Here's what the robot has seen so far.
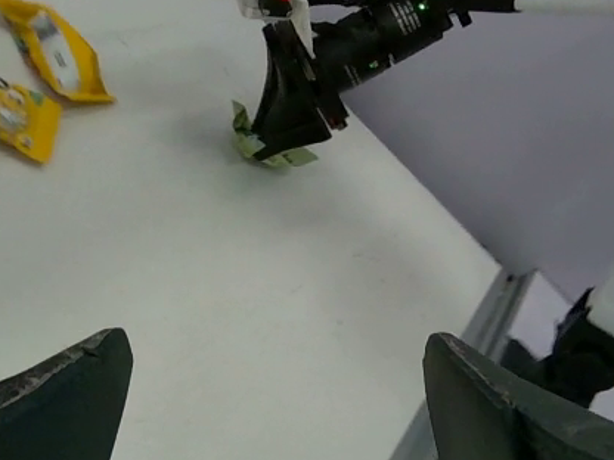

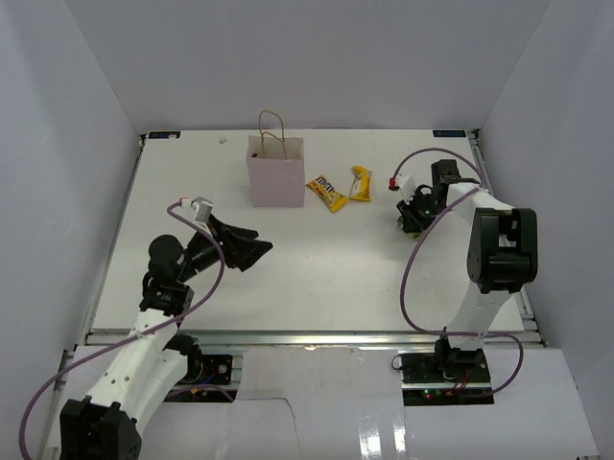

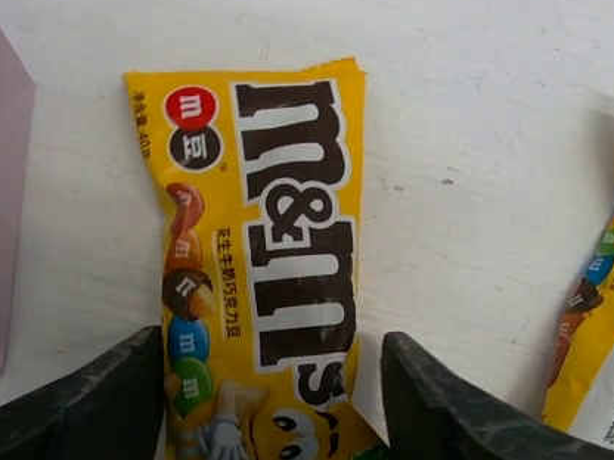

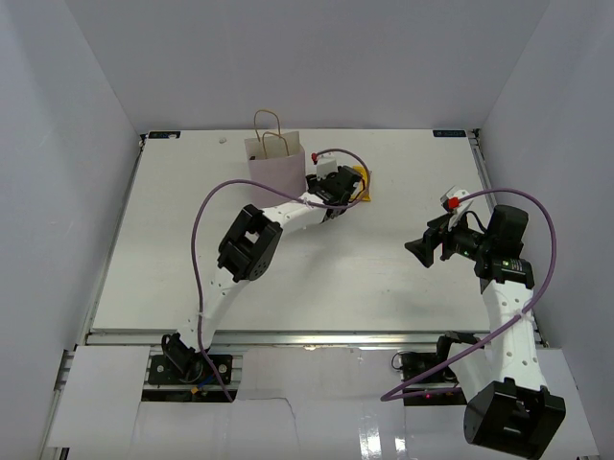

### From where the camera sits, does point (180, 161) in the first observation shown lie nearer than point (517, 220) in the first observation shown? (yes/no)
Yes

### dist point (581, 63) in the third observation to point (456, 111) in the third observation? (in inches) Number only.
1.8

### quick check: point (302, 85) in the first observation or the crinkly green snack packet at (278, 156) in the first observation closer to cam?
point (302, 85) in the first observation

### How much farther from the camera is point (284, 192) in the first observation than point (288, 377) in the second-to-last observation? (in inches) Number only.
18.8

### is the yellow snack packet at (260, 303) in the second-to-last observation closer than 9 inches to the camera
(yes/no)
Yes

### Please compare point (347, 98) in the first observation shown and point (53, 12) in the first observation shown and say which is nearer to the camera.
point (53, 12) in the first observation shown

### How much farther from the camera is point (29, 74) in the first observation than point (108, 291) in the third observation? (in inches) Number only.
13.7

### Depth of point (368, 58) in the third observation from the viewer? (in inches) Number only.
6.8

